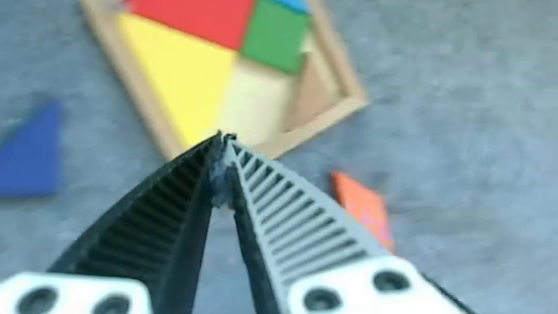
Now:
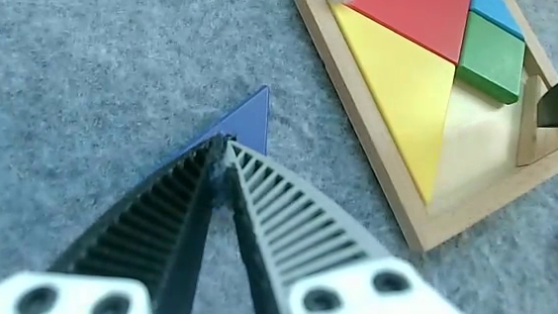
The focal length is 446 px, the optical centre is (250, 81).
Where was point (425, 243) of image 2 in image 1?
hidden
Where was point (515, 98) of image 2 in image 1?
[292, 71]
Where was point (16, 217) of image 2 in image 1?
out of view
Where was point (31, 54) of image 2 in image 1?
out of view
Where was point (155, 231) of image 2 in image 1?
on the gripper
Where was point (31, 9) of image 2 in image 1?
out of view
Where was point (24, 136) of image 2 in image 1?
out of view
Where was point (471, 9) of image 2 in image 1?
out of view
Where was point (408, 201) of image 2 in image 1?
hidden
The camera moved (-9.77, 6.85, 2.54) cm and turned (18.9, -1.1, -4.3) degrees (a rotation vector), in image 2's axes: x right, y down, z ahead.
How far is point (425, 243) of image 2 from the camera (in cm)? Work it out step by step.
Same point in image 1: hidden, so can't triangulate
Depth by eye ≈ 17.0 cm
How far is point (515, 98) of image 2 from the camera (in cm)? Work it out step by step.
Same point in image 1: (292, 71)
Lens distortion: small
With the camera's turn undone = (292, 71) rotated by (-18.9, 1.1, 4.3) degrees = (298, 226)
Shift in x = 298 − 515 = -217 px
Pixels from centre = 298 − 250 = 48 px
Depth = (focal length × move right − pixels from centre × move ahead) / shift = (446 × (-9.77) − 48 × 2.54) / (-217) = (-4357.42 − 121.92) / (-217) = -4479.34 / (-217) = 20.6 cm
